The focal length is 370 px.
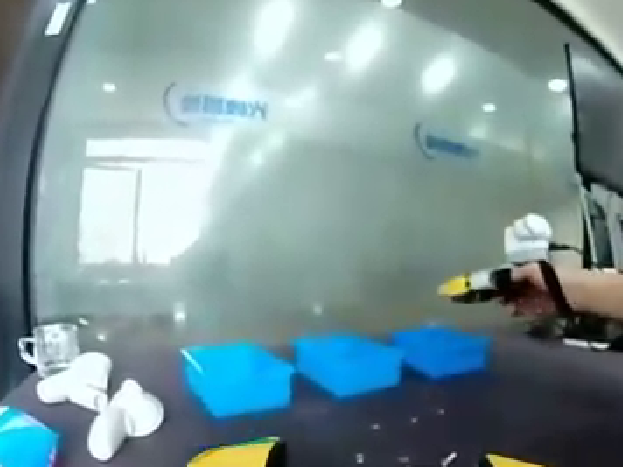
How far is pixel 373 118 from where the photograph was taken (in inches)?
36.56

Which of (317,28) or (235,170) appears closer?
(235,170)

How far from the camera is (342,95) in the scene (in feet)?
2.952

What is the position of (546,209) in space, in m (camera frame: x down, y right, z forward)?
(-0.121, 0.866, 1.190)

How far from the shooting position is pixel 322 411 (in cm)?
42.7

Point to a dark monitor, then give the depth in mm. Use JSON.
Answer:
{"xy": [609, 130], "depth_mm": 784}

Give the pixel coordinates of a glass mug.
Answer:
(55,345)

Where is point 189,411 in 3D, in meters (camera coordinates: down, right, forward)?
(0.221, -0.166, 0.424)

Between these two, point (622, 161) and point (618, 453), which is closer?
point (618, 453)

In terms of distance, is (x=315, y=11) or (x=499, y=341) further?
(x=315, y=11)

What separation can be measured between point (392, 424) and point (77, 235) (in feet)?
2.264

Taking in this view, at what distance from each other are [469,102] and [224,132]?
0.762m

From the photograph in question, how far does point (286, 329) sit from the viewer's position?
81.5 centimetres

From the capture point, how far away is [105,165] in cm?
69.7

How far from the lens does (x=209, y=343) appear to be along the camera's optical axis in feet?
2.471

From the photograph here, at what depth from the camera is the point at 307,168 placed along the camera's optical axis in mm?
856

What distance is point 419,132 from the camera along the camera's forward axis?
0.980 metres

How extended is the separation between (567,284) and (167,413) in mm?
562

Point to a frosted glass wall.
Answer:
[329, 182]

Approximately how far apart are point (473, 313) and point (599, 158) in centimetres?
59.6
